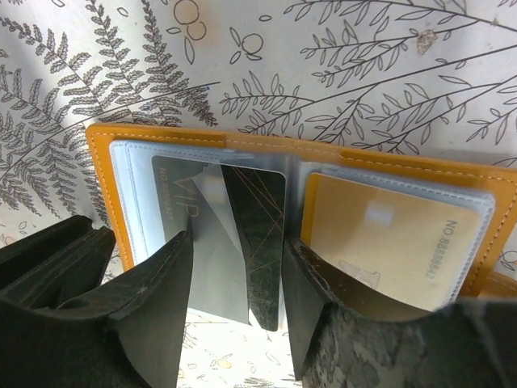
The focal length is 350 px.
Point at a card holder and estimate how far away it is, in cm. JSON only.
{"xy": [354, 189], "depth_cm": 11.8}
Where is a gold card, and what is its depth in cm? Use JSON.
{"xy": [392, 236], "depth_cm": 12.1}
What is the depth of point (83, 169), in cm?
16.3
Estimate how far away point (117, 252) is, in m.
0.188
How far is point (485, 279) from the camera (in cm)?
12.6
